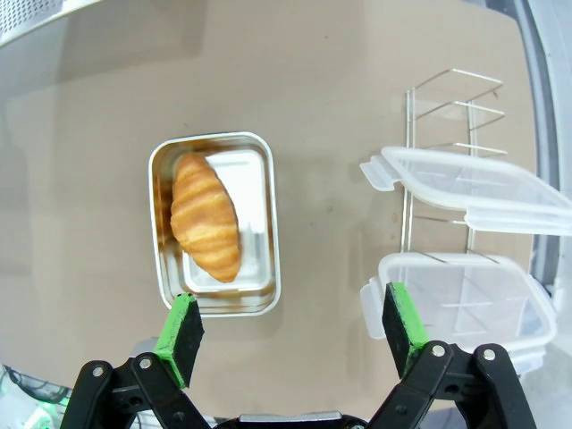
the container at (239, 156) z distance from camera: 363 millimeters
deeper object, the lid at (509, 191) vs the croissant: The croissant
required jaw opening for the croissant: 70 millimeters
the croissant len: 134 millimeters
